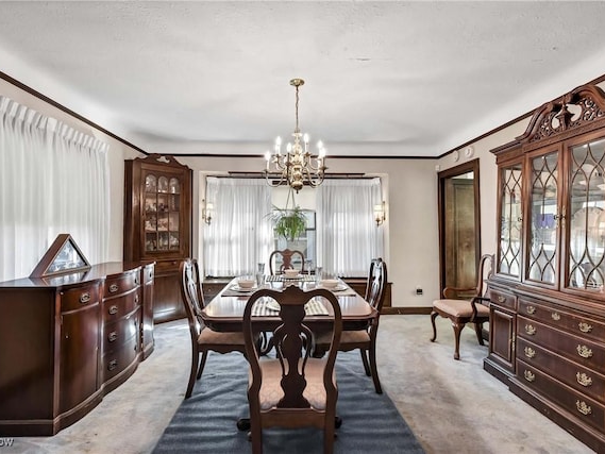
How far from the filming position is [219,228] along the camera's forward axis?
5.59 meters

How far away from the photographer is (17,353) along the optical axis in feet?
7.28

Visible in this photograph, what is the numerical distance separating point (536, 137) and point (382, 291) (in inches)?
65.8

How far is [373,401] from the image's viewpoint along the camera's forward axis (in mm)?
2704

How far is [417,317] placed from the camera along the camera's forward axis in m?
5.33

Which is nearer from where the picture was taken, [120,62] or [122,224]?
[120,62]

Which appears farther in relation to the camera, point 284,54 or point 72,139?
point 72,139

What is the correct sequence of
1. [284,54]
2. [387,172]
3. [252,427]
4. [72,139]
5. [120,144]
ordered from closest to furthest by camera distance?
[252,427]
[284,54]
[72,139]
[120,144]
[387,172]

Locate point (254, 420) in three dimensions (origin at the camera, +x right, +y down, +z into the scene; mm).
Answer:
(-244, 987, 1849)

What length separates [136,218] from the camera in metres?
4.59

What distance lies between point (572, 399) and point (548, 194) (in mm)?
1404

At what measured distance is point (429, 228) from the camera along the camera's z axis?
18.3 ft

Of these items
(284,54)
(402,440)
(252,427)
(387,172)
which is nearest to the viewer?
(252,427)

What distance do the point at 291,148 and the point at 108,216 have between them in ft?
7.44

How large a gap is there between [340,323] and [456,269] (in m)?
4.35

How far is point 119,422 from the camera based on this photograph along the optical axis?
94.6 inches

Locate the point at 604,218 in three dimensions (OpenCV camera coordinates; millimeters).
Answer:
(1837, -52, 2254)

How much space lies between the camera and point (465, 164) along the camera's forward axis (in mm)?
4751

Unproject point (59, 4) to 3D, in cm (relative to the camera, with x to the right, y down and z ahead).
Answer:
(-138, -126, 203)

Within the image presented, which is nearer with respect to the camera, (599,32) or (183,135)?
(599,32)

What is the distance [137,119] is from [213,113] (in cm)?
96

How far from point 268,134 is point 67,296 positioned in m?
3.19

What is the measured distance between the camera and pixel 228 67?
9.27ft
